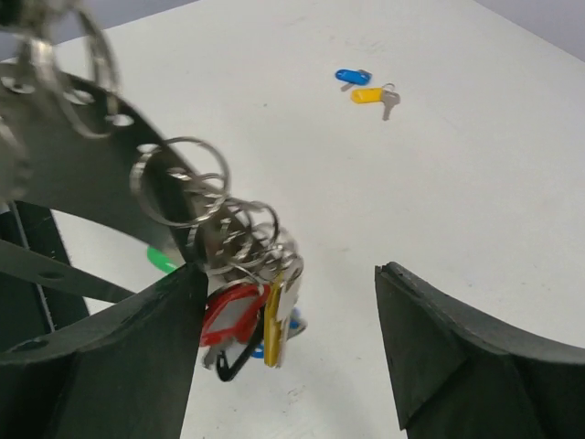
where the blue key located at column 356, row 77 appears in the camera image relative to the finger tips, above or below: above
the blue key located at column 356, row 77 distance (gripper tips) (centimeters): 45
